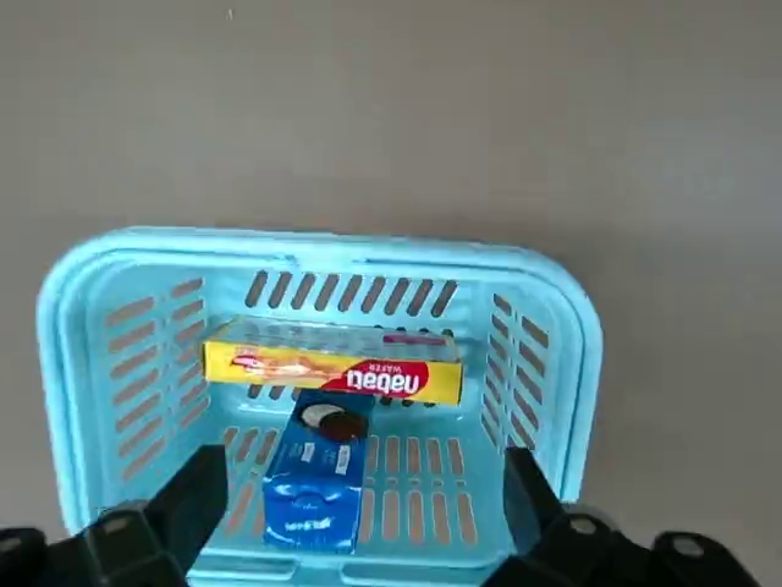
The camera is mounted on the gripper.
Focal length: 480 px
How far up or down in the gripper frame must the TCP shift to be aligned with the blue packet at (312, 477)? Down 79 millimeters
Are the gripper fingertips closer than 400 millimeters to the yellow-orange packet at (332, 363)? Yep
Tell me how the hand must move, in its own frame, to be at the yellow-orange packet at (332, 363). Left 40 millimeters, down 22 millimeters, forward 198 millimeters
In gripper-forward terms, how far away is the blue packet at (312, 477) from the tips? 132 millimeters
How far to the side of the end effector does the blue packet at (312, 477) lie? Left 45 millimeters
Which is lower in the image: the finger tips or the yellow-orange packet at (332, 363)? The finger tips
